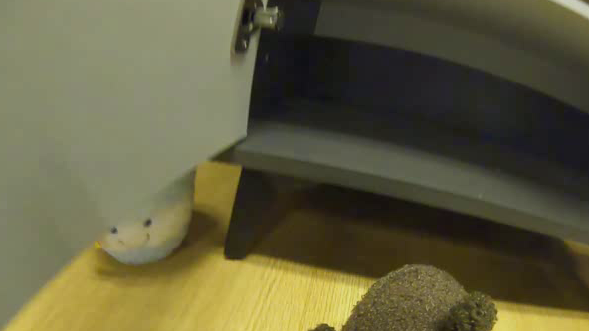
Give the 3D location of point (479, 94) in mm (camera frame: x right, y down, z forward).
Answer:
(291, -150, 454)

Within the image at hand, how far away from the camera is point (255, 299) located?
0.790 ft

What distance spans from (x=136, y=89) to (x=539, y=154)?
56.4cm

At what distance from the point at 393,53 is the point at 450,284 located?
0.442 meters

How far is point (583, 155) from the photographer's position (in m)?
0.390

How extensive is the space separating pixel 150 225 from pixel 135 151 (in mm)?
132

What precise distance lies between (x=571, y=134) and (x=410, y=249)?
1.306 ft

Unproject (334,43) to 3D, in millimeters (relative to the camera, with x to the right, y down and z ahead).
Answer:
(55, -225, 474)

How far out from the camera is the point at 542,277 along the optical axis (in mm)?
287

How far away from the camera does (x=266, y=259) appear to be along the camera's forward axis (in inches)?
11.41

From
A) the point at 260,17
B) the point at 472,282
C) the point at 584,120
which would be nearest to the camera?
the point at 260,17

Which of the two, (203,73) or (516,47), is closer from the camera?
(203,73)

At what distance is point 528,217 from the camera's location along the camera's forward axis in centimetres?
18.4

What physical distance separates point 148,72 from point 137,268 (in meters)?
0.219

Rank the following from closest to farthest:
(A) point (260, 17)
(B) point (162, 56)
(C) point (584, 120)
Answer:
(B) point (162, 56), (A) point (260, 17), (C) point (584, 120)

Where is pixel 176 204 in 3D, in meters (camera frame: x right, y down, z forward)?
(-0.098, 0.032, 0.249)

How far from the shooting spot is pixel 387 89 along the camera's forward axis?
1.640 ft

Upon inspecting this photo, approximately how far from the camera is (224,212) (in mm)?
362

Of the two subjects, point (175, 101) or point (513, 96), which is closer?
point (175, 101)

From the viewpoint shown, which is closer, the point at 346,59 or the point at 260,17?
the point at 260,17

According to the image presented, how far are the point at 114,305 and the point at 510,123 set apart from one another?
604mm

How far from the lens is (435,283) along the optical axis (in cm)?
11.9

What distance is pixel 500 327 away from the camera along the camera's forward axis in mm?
214
